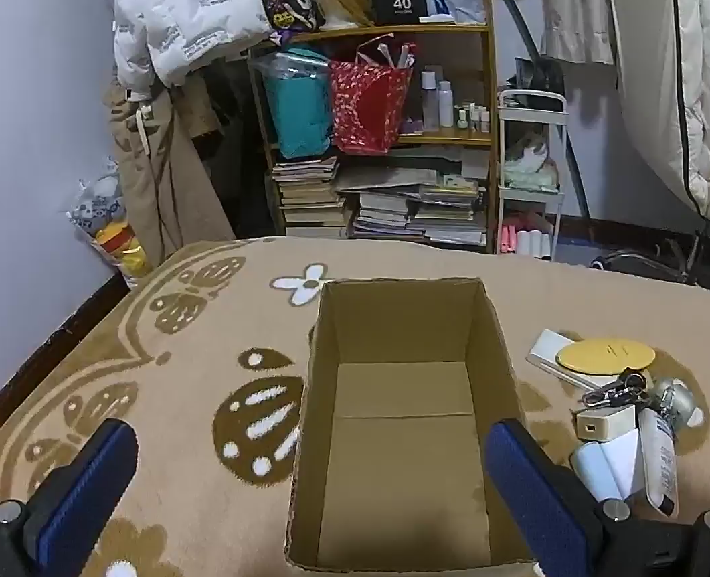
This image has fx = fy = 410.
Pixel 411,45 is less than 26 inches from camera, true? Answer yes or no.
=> No
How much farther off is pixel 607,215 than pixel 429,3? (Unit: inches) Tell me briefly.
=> 16 inches, approximately.
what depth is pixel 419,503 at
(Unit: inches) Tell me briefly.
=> Somewhere near 12 inches.
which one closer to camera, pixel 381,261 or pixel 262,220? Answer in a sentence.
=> Pixel 381,261 is closest.
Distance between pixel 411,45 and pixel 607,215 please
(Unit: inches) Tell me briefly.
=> Roughly 38 inches in a straight line.
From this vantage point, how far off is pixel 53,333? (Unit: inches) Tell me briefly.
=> Roughly 42 inches.
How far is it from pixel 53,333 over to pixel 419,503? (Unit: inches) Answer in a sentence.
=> They're about 51 inches apart.
